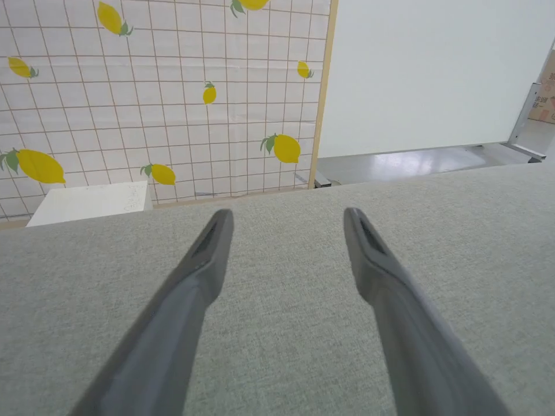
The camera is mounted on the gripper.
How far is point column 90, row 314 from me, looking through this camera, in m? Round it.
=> It's roughly 0.16 metres from the lens.
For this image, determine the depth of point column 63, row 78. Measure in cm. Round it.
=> About 55 centimetres from the camera.
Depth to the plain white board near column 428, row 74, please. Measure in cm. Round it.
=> Depth: 99 centimetres.
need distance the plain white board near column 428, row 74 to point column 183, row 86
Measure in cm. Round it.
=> ~85 centimetres
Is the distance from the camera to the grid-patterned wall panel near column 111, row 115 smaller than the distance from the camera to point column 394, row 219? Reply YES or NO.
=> NO
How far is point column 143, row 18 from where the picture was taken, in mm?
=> Its depth is about 540 millimetres.
